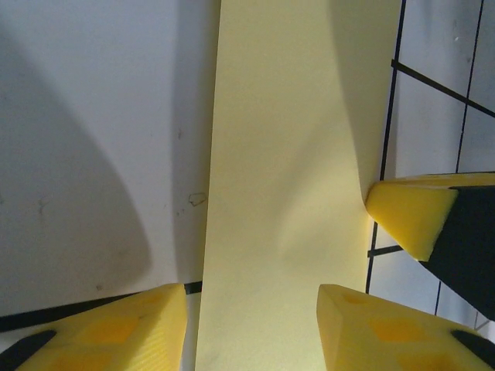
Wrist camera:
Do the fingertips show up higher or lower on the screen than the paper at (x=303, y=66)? lower
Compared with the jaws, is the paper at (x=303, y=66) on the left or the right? right
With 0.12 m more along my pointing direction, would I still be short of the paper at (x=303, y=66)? no
